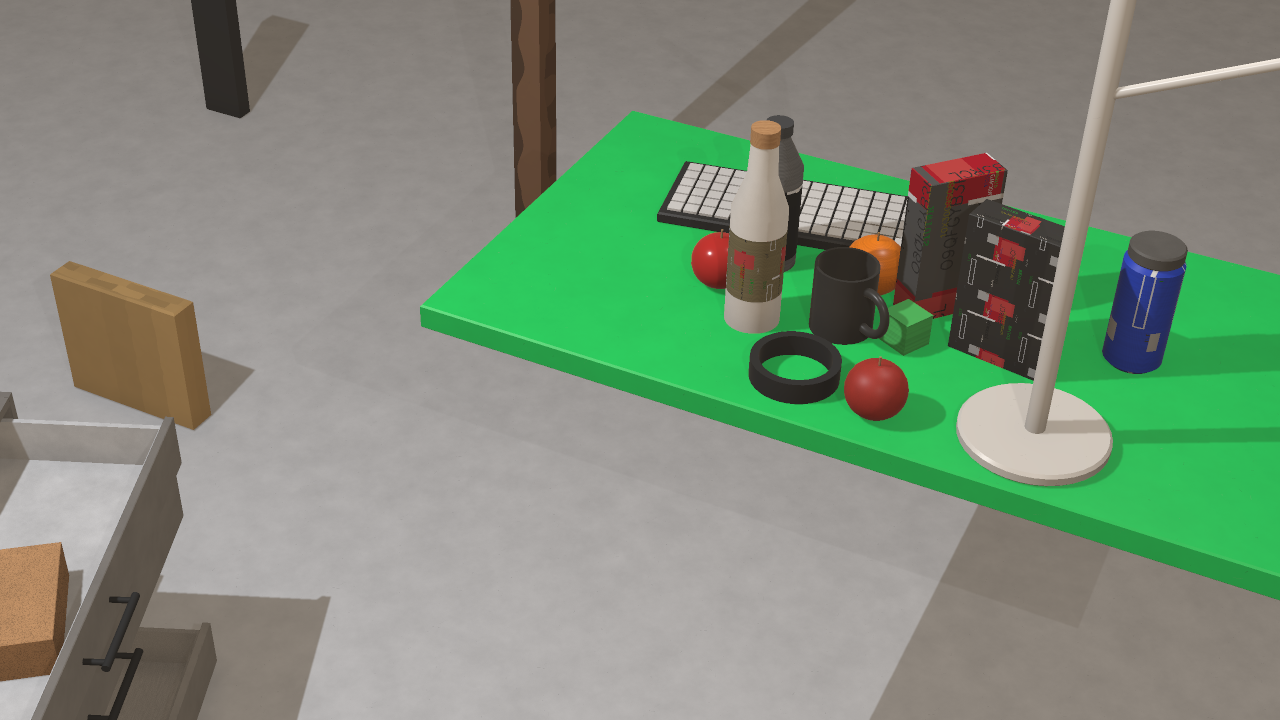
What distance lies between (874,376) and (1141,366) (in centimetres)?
30.4

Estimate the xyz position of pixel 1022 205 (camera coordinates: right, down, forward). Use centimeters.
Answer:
(87.4, -35.3, 383.3)

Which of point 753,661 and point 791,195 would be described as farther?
point 753,661

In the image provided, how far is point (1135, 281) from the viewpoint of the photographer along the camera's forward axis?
1.680 meters

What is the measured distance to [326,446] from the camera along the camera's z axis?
3.074 meters

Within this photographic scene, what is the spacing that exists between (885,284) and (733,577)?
1104 mm

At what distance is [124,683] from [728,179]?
986 millimetres

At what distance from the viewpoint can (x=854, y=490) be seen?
9.873 feet

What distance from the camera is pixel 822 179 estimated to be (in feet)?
6.741

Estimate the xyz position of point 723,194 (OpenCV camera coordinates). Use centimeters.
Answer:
(9.9, -19.7, 199.2)

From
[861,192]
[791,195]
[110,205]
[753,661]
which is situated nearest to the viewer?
[791,195]

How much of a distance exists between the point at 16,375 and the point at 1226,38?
10.636 ft

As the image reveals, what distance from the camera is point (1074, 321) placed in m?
1.819

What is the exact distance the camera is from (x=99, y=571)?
2082mm

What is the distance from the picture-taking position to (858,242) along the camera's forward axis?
1829 mm

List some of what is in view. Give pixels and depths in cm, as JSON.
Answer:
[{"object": "jar", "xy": [1145, 302], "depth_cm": 168.5}, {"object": "block", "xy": [908, 327], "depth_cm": 173.9}]

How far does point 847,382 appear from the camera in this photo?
1654 millimetres

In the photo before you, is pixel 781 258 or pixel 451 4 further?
pixel 451 4
